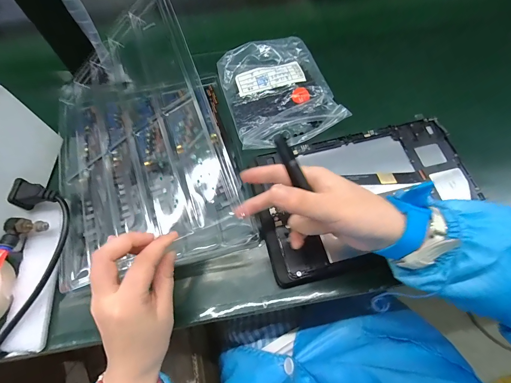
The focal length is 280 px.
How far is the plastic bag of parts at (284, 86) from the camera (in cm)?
38.7
